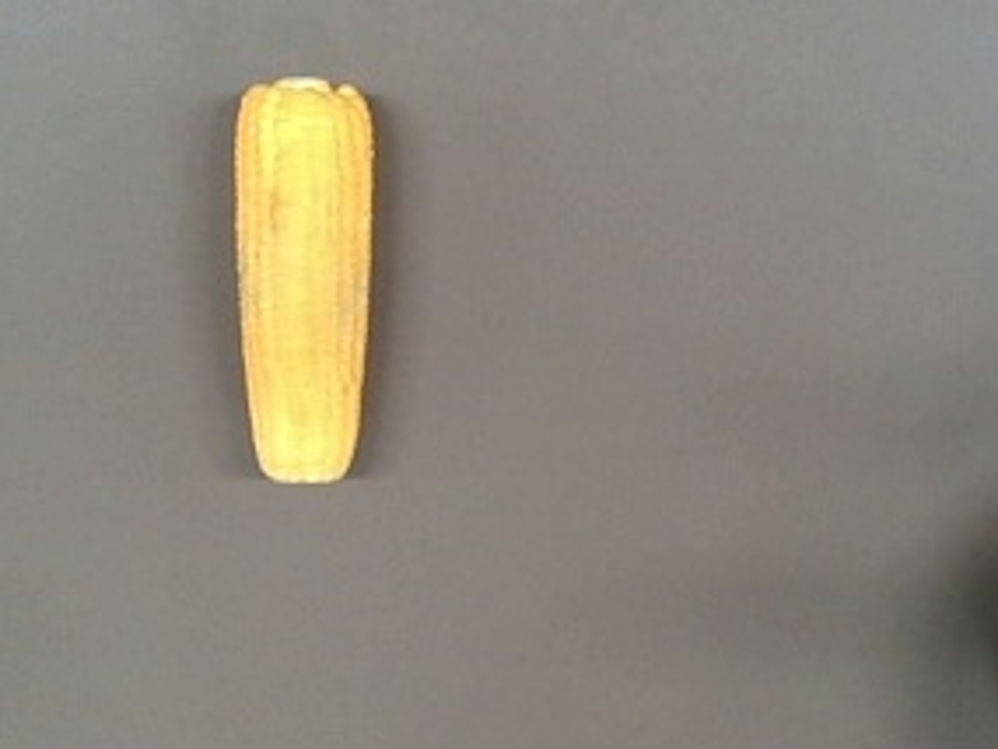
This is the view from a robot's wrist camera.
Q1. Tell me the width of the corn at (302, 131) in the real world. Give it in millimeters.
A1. about 48 millimetres

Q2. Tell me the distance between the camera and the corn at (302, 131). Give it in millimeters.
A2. about 492 millimetres

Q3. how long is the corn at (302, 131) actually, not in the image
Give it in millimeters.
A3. about 153 millimetres

